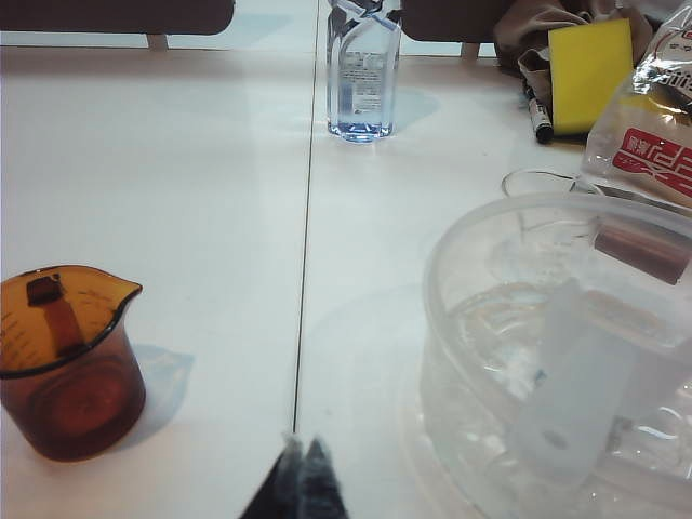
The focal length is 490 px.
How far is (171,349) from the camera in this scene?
0.253 meters

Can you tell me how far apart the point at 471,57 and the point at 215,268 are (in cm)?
50.4

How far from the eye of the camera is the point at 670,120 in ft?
1.076

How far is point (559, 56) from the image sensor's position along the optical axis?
460 mm

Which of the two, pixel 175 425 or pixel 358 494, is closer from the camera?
pixel 358 494

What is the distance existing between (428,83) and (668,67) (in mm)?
274

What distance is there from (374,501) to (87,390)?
0.119m

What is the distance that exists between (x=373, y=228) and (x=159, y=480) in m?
0.204

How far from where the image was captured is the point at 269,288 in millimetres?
292

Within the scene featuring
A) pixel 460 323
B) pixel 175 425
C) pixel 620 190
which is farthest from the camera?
pixel 620 190

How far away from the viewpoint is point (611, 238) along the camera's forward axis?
270mm

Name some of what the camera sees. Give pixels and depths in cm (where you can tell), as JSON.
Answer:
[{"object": "yellow sponge", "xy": [589, 71], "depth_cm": 44.8}, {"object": "printed packet", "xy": [660, 119], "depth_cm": 33.2}, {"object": "large clear plastic bowl", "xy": [475, 261]}, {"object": "clear plastic bottle", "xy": [363, 71]}, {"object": "small amber measuring cup", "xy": [66, 361], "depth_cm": 16.9}]

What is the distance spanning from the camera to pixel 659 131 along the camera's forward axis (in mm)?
332

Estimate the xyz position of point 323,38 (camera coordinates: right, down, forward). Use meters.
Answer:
(-0.040, -0.311, 0.698)

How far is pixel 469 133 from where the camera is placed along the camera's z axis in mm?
473

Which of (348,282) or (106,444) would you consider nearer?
(106,444)

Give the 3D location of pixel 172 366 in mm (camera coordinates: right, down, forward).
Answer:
(-89, 54, 246)

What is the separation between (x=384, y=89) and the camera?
43.0 cm
